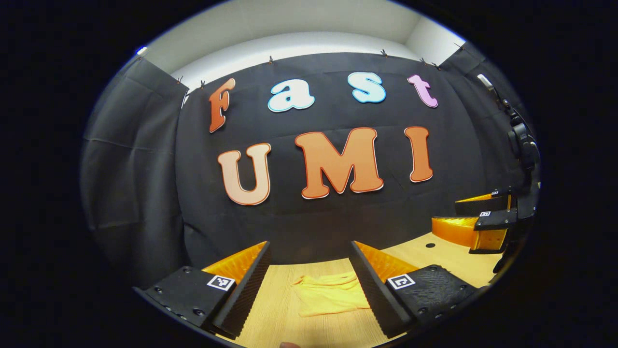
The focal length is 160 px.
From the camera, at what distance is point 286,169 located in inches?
26.89

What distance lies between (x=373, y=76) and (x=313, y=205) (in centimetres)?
85.7

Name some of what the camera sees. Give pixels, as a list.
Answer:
- light wooden table (270, 309)
- yellow shirt (328, 295)
- booth wall (145, 159)

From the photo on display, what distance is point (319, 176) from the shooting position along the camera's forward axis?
0.67 m

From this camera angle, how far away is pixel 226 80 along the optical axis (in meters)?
0.72

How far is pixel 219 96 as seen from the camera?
0.72 metres

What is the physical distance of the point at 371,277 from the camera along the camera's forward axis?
2.76 inches

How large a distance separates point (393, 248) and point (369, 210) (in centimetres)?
30.4

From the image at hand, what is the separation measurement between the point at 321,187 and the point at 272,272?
1.828 feet

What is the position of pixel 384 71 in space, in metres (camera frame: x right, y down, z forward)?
(0.444, -0.709, 0.616)

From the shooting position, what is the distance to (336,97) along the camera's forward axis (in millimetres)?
659

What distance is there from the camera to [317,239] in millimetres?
686

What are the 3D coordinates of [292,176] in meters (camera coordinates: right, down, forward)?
(-0.071, -0.008, 0.682)

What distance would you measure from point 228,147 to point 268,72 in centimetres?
55.9

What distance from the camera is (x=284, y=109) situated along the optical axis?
0.69m
